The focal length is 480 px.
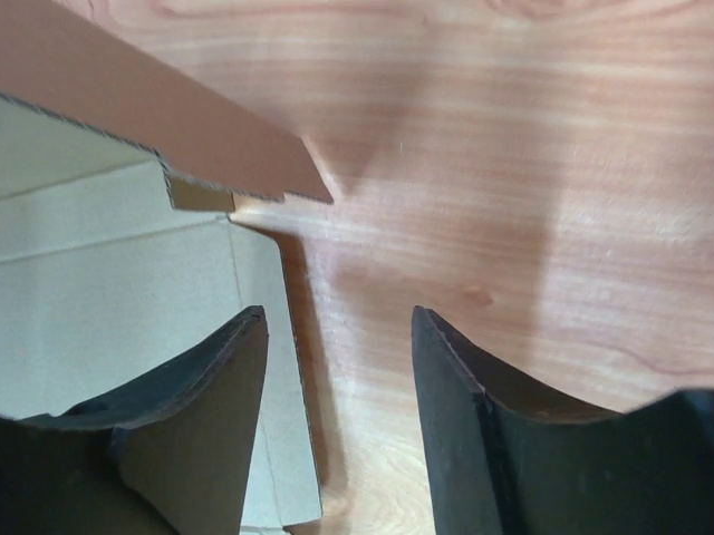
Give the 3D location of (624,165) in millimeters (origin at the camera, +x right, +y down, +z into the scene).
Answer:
(82, -31, 148)

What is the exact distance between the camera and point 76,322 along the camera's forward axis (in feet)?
0.73

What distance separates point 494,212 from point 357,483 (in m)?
0.12

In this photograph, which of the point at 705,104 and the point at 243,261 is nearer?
the point at 705,104

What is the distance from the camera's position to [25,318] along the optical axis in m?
0.23

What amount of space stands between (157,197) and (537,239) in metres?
0.15

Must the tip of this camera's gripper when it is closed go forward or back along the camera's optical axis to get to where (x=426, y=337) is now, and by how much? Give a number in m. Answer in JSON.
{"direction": "back", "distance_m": 0.026}

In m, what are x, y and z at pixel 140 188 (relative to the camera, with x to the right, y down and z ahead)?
(-0.093, -0.034, 0.200)

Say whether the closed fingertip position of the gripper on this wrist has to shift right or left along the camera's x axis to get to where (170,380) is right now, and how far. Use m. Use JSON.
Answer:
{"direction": "left", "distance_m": 0.024}

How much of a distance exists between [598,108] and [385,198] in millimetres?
72

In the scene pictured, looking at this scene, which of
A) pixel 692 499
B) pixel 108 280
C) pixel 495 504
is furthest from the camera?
pixel 108 280

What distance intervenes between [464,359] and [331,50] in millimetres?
122

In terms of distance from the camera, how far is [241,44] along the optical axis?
0.584 feet

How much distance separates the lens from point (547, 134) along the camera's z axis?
15.3 centimetres

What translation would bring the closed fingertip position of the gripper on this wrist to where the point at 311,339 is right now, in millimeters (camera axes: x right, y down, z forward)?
(-6, 11, 38)

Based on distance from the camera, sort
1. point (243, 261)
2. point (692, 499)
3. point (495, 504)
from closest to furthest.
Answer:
point (692, 499), point (495, 504), point (243, 261)

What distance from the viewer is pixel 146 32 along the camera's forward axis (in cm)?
18.9

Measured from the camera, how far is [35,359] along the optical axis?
0.23 metres

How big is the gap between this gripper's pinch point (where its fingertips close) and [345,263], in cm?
3.6

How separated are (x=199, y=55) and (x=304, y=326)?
0.11m

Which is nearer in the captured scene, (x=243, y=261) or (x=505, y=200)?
(x=505, y=200)

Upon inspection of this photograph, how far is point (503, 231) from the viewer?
161 mm

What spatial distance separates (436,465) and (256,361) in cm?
5.5

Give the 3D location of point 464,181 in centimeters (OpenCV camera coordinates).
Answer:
(3.6, -2.9, 16.2)

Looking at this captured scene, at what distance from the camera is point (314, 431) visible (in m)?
0.19

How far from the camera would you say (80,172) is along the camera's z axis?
203 mm

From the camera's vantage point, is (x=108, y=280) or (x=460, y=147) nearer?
(x=460, y=147)
